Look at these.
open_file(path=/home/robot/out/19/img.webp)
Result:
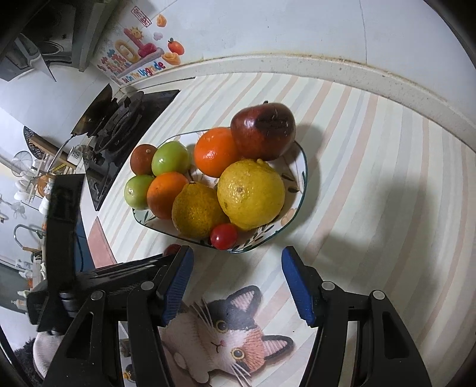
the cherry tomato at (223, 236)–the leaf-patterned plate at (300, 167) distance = 0.104m
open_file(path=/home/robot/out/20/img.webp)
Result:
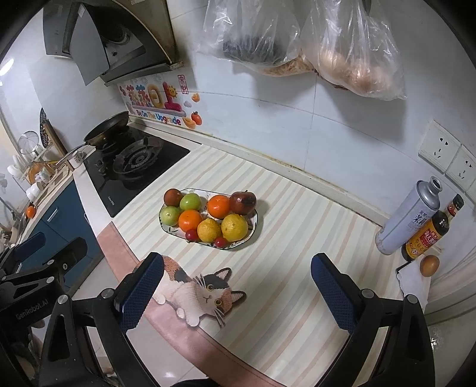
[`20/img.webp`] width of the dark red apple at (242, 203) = 0.065m
